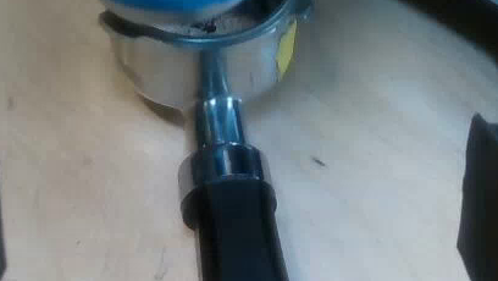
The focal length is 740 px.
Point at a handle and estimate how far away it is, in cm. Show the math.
Pixel: (228, 213)
Opposite edges: (200, 258), (280, 244)
Span in the image = √((280 − 200)² + (258 − 244)²) = 81 px
Actual span ≈ 2.0 cm
Distance = focal length × actual span / span in the image = 740 × 2.0 / 81 = 18.3 cm
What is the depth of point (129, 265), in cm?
20.7
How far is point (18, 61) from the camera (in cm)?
24.7
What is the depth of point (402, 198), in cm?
22.9
